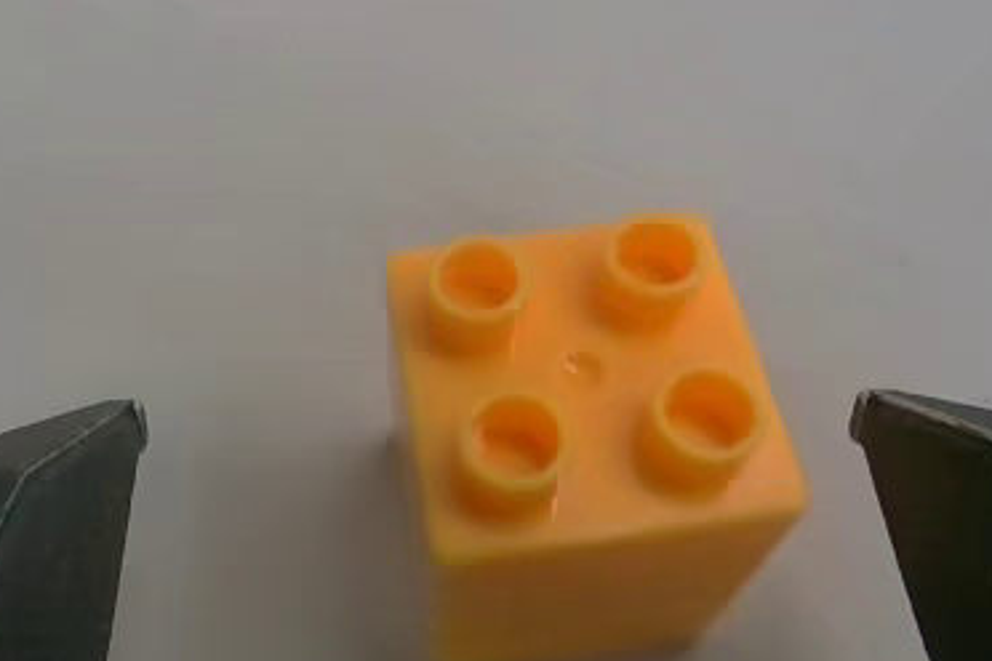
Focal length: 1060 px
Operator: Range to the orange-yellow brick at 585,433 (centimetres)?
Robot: 8.8
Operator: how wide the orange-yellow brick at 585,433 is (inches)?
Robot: 1.2
